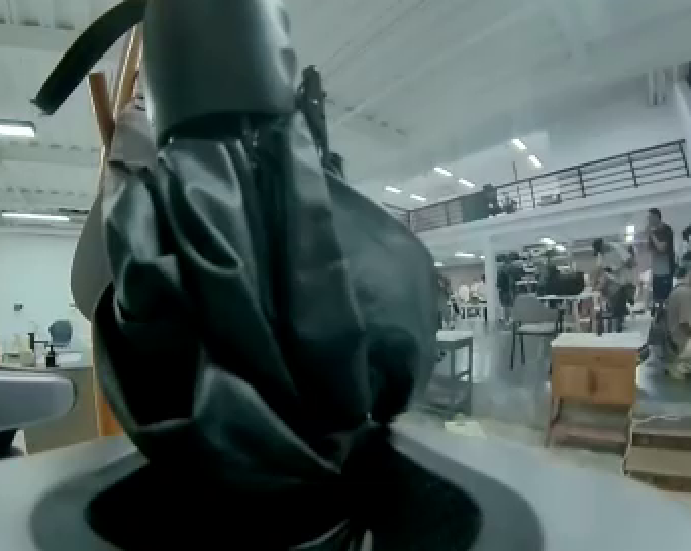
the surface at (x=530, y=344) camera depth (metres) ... 3.24
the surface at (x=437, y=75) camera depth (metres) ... 2.31
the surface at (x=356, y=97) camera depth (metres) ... 2.56
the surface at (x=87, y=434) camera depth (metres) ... 1.31
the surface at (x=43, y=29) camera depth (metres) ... 0.97
